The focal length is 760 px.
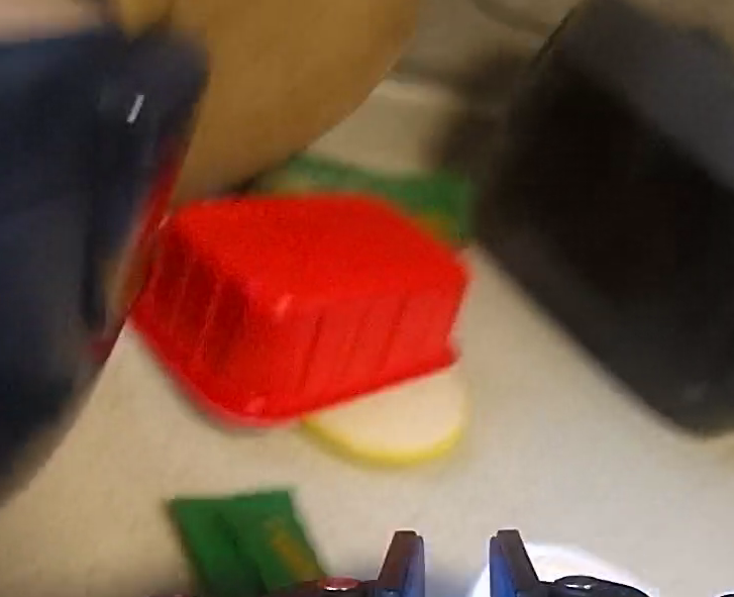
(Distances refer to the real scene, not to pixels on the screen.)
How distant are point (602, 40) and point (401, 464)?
33.3 centimetres

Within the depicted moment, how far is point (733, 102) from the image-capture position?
1.414 ft

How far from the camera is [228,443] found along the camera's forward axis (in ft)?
1.088

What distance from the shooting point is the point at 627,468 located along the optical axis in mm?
445

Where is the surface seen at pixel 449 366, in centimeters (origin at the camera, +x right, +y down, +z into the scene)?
(4.6, 3.7, 41.5)

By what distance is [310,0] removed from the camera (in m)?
0.381

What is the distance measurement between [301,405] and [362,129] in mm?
349

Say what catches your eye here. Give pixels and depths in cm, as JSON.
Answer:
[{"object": "red tub", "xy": [299, 306], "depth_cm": 31.8}, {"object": "bench", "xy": [652, 508], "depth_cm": 42.4}]

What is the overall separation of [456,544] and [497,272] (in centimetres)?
27.9

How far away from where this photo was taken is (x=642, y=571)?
0.374 meters

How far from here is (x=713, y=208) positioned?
1.484ft

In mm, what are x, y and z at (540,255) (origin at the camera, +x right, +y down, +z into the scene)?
(126, -33, 541)

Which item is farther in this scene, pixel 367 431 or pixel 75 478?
pixel 367 431

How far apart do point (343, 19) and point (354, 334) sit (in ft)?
0.574

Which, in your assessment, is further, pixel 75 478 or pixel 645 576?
pixel 645 576

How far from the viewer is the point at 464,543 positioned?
34.1 centimetres

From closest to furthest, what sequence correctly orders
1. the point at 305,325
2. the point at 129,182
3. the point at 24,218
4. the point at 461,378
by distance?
1. the point at 24,218
2. the point at 129,182
3. the point at 305,325
4. the point at 461,378

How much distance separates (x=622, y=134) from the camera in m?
0.488
